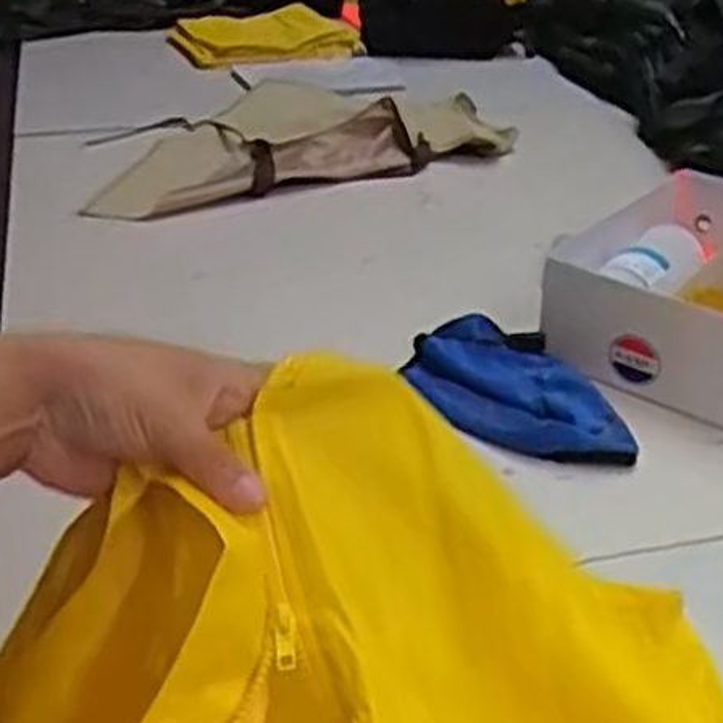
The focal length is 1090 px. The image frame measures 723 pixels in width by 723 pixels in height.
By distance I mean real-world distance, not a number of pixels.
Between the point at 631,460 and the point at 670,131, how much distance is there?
3.168 feet

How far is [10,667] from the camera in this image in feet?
1.754

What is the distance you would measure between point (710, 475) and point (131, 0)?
1563 millimetres

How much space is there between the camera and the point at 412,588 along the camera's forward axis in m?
0.432

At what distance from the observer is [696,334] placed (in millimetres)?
1109

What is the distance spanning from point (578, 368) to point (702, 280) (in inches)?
9.31

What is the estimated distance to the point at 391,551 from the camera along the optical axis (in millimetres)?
436

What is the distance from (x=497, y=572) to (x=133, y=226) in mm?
1192

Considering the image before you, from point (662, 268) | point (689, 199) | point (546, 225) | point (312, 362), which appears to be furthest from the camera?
point (546, 225)

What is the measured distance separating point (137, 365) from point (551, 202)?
1.330m

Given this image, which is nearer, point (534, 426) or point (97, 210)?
point (534, 426)

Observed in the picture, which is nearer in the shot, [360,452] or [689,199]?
[360,452]

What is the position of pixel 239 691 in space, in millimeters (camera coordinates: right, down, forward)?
(-45, 122, 402)

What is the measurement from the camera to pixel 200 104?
6.907 ft

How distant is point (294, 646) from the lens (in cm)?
41.2

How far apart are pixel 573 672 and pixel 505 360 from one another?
2.457 feet

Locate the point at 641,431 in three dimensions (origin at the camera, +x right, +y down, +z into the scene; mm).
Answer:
(280, 70, 1077)

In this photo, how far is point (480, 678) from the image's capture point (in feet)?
1.374

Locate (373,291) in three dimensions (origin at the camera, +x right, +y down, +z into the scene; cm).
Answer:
(1.9, -11.2, 173.3)

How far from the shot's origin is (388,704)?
1.353 feet

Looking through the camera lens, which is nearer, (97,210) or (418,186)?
(97,210)

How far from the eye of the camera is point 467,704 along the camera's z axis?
0.415 metres

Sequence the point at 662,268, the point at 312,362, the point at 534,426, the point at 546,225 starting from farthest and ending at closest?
the point at 546,225, the point at 662,268, the point at 534,426, the point at 312,362
